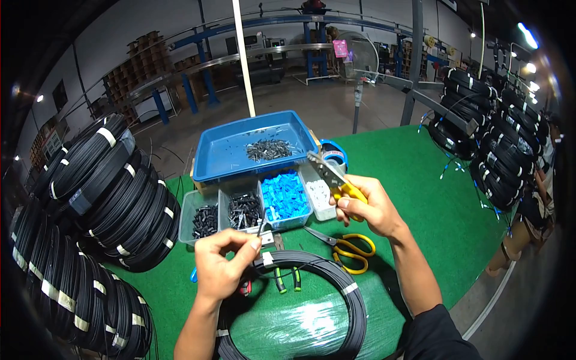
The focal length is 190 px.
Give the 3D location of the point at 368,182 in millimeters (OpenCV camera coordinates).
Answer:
(115, 1, 243)

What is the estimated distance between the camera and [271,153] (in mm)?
542

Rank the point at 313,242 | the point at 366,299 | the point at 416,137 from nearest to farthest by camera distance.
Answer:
1. the point at 366,299
2. the point at 313,242
3. the point at 416,137

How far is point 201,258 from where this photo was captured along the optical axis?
0.657 feet

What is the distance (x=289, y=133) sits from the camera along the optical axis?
62.4 centimetres

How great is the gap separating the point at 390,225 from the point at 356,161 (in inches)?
17.40

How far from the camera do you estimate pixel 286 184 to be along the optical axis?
1.616ft

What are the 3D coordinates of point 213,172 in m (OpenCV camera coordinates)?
(-0.215, -0.029, 0.520)

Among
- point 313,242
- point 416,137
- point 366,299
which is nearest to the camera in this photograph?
point 366,299

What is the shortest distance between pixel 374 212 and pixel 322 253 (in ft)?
0.794

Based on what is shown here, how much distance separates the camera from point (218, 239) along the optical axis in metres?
0.215

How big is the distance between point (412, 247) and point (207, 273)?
0.294 metres

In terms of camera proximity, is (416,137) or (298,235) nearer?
(298,235)

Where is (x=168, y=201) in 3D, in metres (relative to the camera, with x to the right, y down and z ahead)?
(-0.345, 0.058, 0.461)

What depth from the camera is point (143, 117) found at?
3310 millimetres

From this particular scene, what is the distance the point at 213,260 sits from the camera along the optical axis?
0.203m

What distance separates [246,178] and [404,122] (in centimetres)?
83.0

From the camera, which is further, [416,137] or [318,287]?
[416,137]

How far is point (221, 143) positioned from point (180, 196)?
24.4cm

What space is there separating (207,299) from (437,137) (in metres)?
1.005

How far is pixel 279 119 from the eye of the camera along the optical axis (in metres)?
0.655

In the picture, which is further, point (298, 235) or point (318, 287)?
point (298, 235)

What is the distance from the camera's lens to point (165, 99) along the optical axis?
3.195 m
